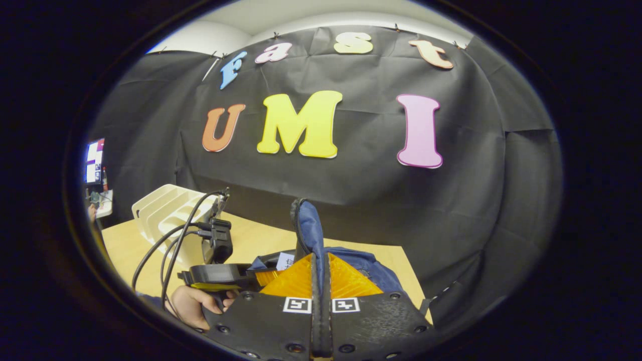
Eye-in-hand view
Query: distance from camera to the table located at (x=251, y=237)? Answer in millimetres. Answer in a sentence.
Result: The table located at (x=251, y=237) sits 585 mm from the camera.
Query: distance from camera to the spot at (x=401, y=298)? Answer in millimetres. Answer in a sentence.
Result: The spot at (x=401, y=298) sits 61 mm from the camera.
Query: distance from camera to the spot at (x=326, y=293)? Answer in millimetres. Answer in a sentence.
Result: The spot at (x=326, y=293) sits 80 mm from the camera.
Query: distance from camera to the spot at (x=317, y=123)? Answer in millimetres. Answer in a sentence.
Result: The spot at (x=317, y=123) sits 554 mm from the camera.
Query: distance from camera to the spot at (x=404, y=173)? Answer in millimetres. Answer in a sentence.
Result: The spot at (x=404, y=173) sits 486 mm from the camera.
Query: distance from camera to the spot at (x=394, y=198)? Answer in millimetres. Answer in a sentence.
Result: The spot at (x=394, y=198) sits 521 mm from the camera.
